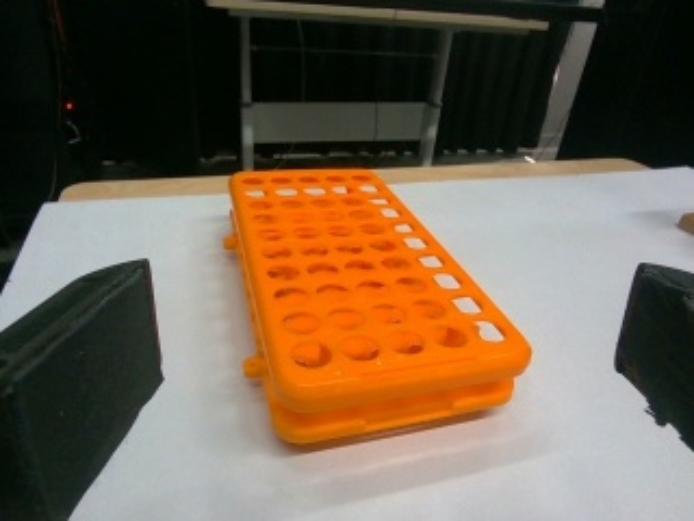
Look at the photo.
How far is the spot at (567, 181) from the spot at (150, 122)? (in inches)

About 60.8 in.

How far is the spot at (139, 248) from the spot at (595, 344)? (in inches)

About 13.2 in.

How far is the spot at (265, 296) from the spot at (621, 491)? (in inches)

About 7.6 in.

Camera distance of the spot at (595, 344)? (in inches)

About 12.2 in.

Let me know the depth of the spot at (139, 248). (in inches)

About 14.3 in.

From the camera's point of view, is the spot at (567, 181) more than 10 in away? True or false?

True.

Distance from camera to the spot at (150, 122): does it exceed 30 in? True or false?

True.

